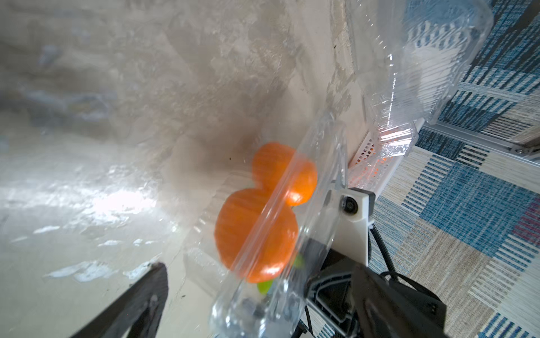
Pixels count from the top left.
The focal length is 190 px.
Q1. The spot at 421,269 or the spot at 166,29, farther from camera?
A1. the spot at 421,269

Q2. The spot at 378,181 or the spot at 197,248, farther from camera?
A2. the spot at 378,181

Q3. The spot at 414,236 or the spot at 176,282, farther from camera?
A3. the spot at 414,236

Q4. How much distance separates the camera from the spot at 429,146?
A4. ~691 mm

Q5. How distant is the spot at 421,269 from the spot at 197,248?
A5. ~797 mm

